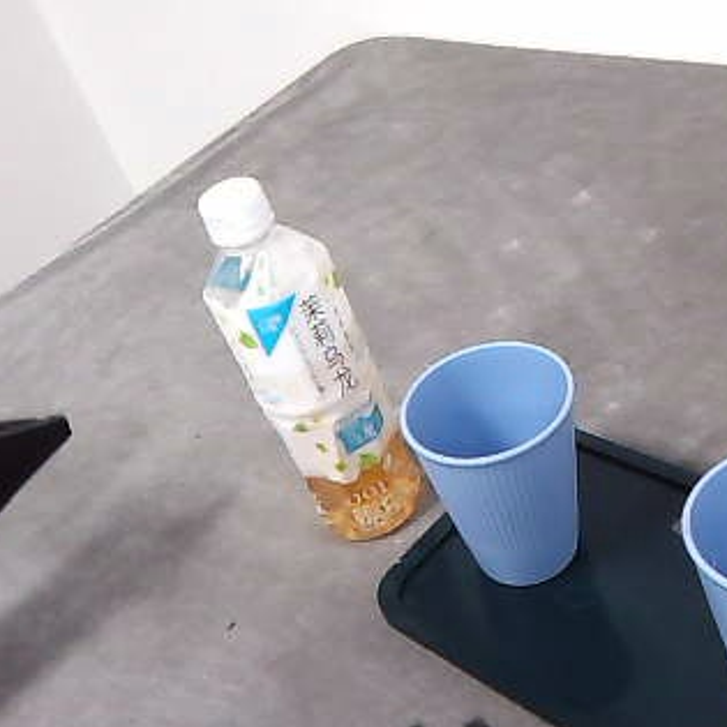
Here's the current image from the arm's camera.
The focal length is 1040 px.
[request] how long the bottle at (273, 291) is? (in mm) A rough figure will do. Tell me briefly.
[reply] The span of the bottle at (273, 291) along its longest direction is 209 mm.
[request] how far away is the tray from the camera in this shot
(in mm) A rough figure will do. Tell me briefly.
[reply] Measured from the camera, the tray is 502 mm away.
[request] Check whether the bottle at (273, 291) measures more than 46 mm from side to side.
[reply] yes
